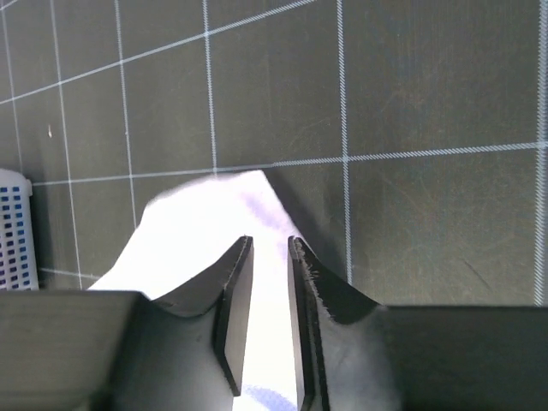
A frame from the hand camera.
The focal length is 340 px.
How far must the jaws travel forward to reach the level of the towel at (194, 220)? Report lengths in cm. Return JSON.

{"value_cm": 9.0}

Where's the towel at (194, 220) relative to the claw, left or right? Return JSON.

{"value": "left"}

